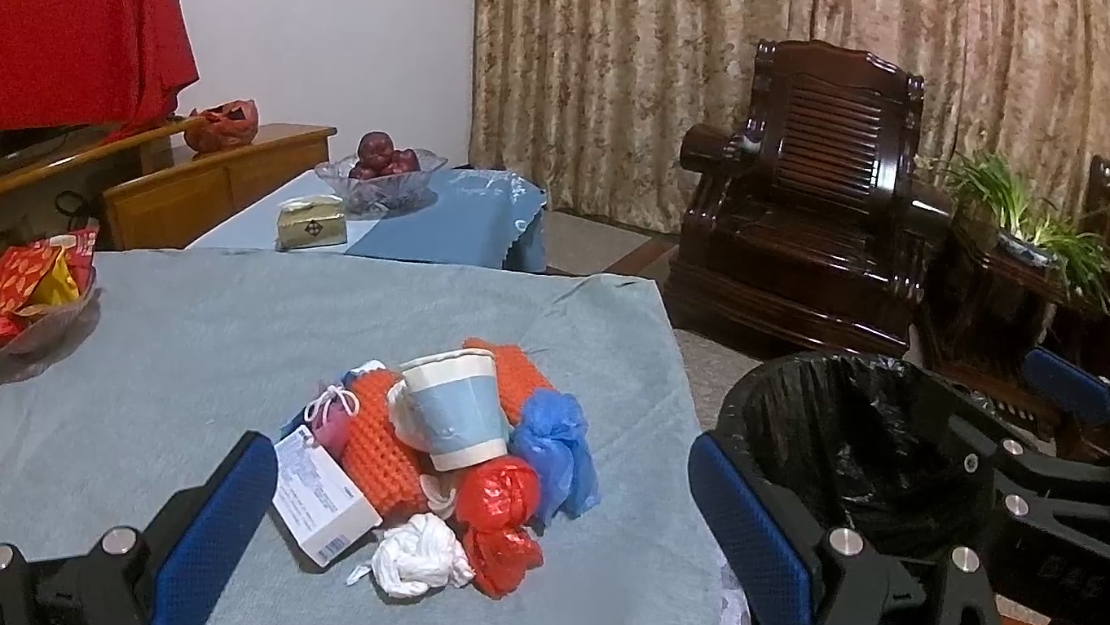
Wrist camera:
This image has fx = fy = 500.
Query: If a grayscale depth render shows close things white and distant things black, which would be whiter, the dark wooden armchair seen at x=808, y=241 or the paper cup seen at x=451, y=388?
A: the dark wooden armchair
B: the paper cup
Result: B: the paper cup
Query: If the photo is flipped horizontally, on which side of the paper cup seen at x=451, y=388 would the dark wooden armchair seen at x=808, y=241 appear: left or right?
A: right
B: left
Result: B: left
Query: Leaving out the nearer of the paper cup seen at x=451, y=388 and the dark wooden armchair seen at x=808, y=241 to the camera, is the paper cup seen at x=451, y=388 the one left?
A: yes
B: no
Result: B: no
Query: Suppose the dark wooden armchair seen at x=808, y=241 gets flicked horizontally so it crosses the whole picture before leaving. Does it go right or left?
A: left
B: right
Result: A: left
